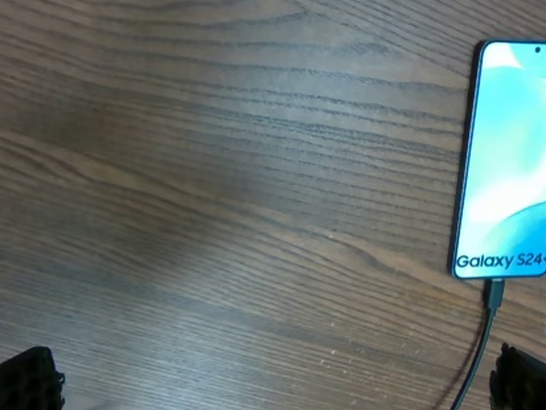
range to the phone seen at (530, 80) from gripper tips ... 0.272 metres
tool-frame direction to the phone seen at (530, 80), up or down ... up
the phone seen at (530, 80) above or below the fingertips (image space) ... above
